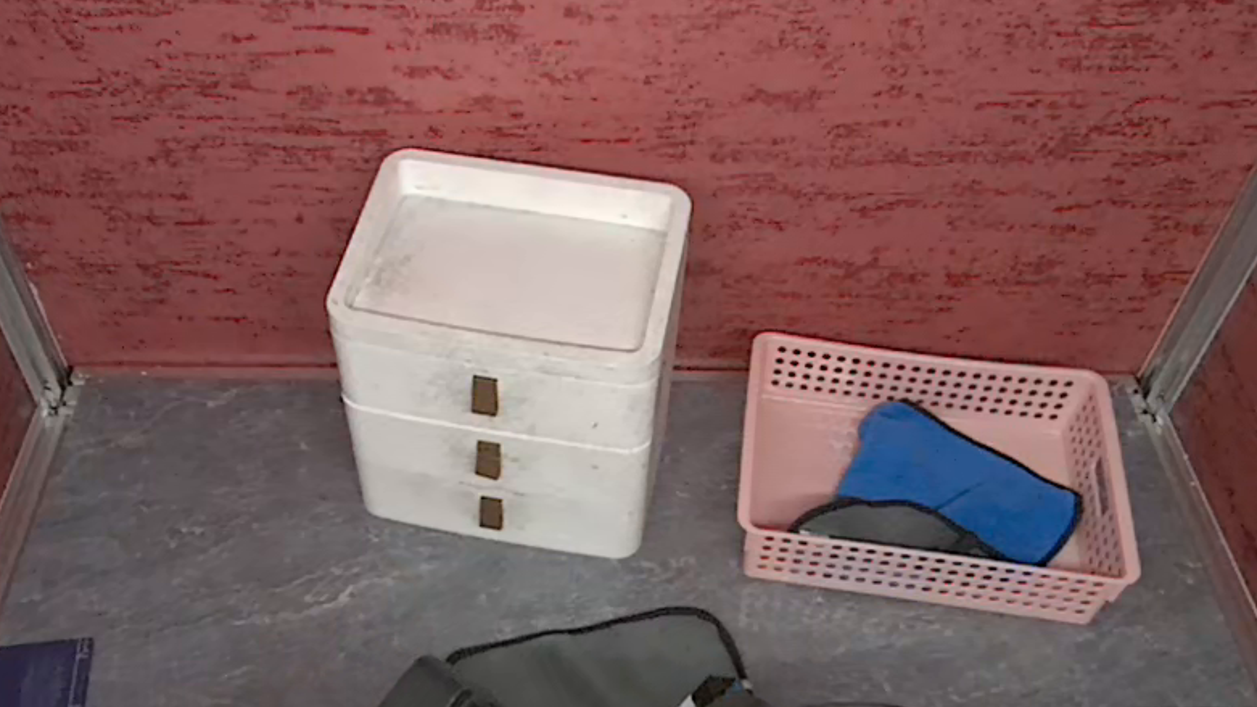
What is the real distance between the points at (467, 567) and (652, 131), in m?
0.428
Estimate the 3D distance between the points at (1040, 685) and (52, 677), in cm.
85.0
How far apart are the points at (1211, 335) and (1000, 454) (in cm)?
25.6
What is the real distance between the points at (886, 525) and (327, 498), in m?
0.532
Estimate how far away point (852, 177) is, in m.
1.076
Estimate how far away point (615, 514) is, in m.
1.051
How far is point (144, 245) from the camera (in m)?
1.146
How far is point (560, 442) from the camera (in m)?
0.974
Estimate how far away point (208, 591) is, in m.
1.063
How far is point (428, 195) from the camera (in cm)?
103.8
